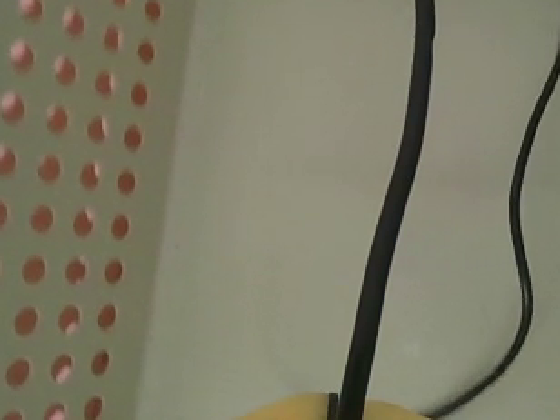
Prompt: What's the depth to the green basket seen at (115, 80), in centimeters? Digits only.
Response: 23.4

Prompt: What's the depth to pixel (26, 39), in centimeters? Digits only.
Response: 20.4

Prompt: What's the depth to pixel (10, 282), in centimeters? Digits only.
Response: 21.0

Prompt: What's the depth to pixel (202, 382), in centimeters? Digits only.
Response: 24.5

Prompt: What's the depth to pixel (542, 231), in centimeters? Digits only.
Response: 19.3

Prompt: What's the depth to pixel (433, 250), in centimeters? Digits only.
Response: 20.8

